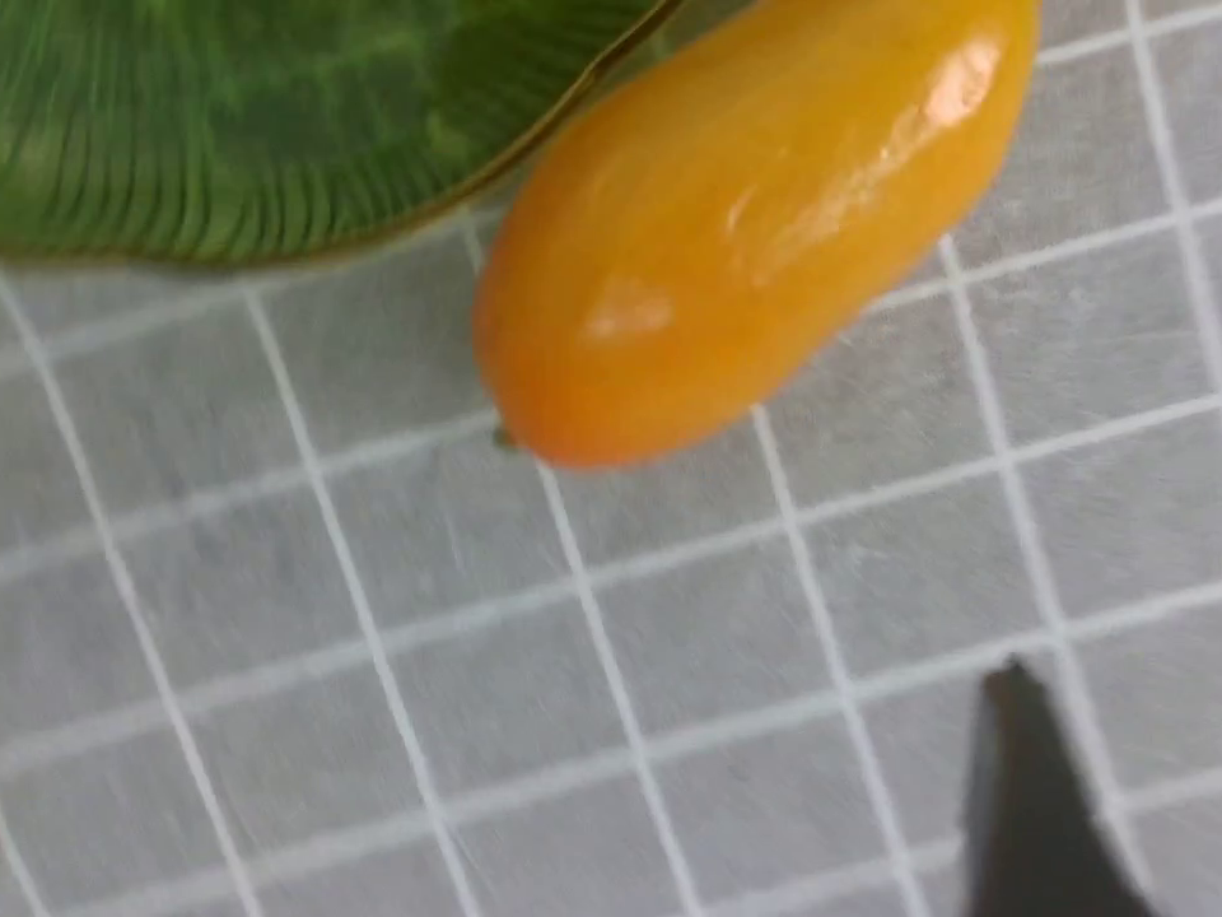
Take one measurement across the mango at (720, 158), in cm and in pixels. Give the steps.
Real size ≈ 5.4 cm
Endpoints: (646, 72), (857, 315)
Size in pixels = √((857 - 646)² + (315 - 72)²) = 322 px
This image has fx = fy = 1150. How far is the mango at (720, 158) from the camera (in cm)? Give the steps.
Depth = focal length · real size / size in pixels = 1150 · 5.4 / 322 = 19.3 cm
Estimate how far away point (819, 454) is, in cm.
24.7
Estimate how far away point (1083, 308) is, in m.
0.241
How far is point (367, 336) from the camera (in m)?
0.248
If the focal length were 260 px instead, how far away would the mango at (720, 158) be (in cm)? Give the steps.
Depth = focal length · real size / size in pixels = 260 · 5.4 / 322 = 4.4 cm
